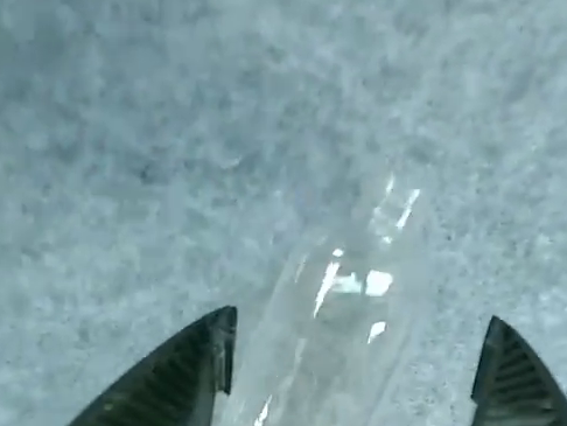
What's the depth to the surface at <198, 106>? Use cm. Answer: 14.6 centimetres.
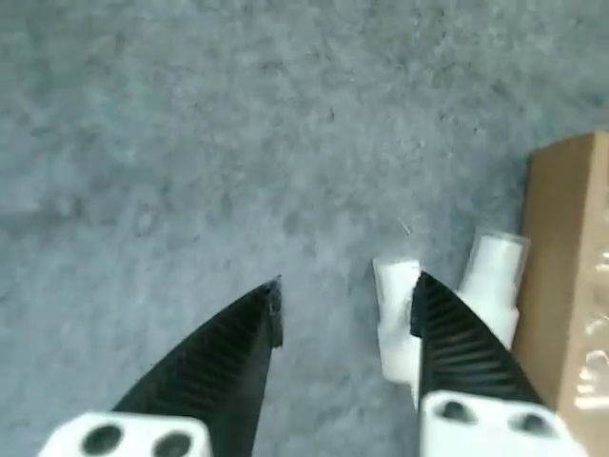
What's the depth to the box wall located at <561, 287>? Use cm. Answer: 12.7 centimetres.
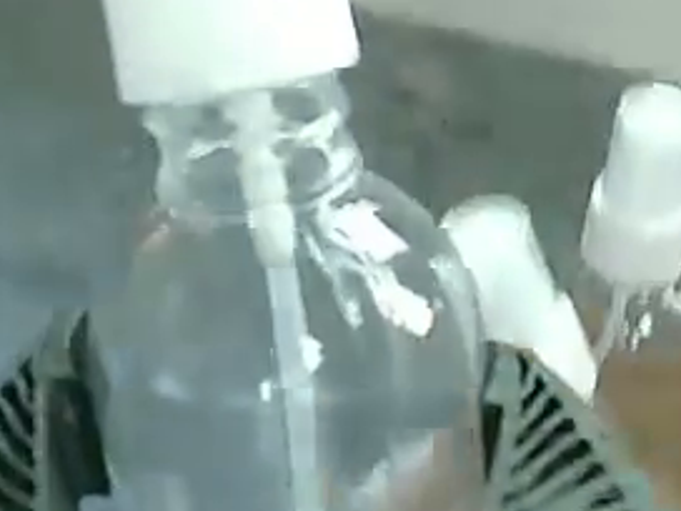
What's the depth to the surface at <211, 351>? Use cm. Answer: 11.2 centimetres.
